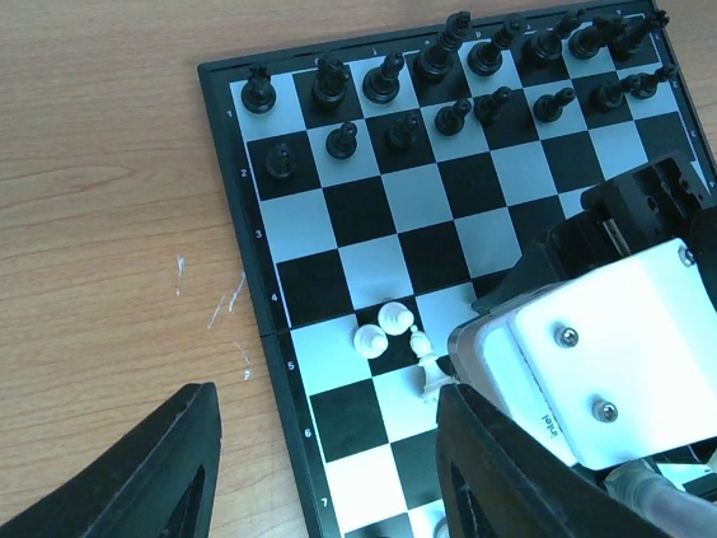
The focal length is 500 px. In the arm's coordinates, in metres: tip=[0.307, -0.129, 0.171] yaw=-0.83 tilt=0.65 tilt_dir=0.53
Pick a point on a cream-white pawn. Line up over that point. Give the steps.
Cream-white pawn: at (397, 318)
Spot straight below the gripper: (280, 368)
Error right in the picture: about 0.055 m
Error up in the picture: about 0.023 m
Picture right, in the arm's axes = (cos(yaw), sin(yaw)) = (cos(-0.83), sin(-0.83)) = (0.675, -0.738)
Picture up, in the arm's axes = (-sin(yaw), cos(yaw)) = (0.738, 0.675)
Move = error right * picture right + error up * picture up = 0.055 * (0.675, -0.738) + 0.023 * (0.738, 0.675) = (0.054, -0.025) m
Target = tip + move = (0.307, -0.129) + (0.054, -0.025) = (0.361, -0.154) m
Length of the move = sqrt(0.054^2 + (-0.025)^2) = 0.060 m
Lined up before moving (within 0.02 m)? 0.060 >= 0.02, so no
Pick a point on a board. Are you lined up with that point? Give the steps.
Board: at (425, 225)
Spot straight below the gripper: (280, 368)
Error right in the picture: about 0.073 m
Error up in the picture: about 0.071 m
Picture right, in the arm's axes = (cos(yaw), sin(yaw)) = (cos(-0.83), sin(-0.83)) = (0.675, -0.738)
Picture up, in the arm's axes = (-sin(yaw), cos(yaw)) = (0.738, 0.675)
Move = error right * picture right + error up * picture up = 0.073 * (0.675, -0.738) + 0.071 * (0.738, 0.675) = (0.102, -0.006) m
Target = tip + move = (0.307, -0.129) + (0.102, -0.006) = (0.409, -0.135) m
Length of the move = sqrt(0.102^2 + (-0.006)^2) = 0.102 m
Lined up (within 0.02 m)? 0.102 >= 0.02, so no
